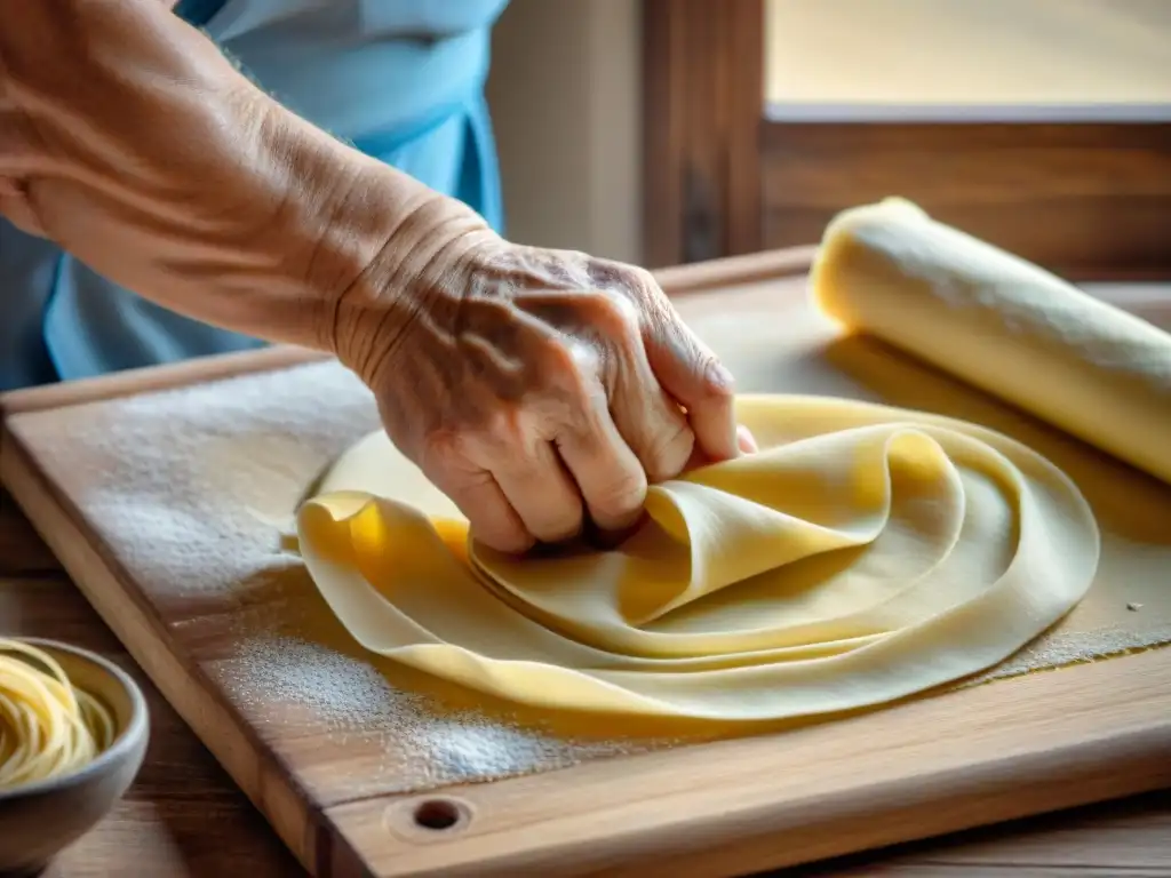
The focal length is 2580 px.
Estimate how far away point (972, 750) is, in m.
0.82
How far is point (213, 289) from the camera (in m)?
0.96
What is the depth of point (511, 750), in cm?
82.3
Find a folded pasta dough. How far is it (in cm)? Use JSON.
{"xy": [725, 572], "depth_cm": 89.7}
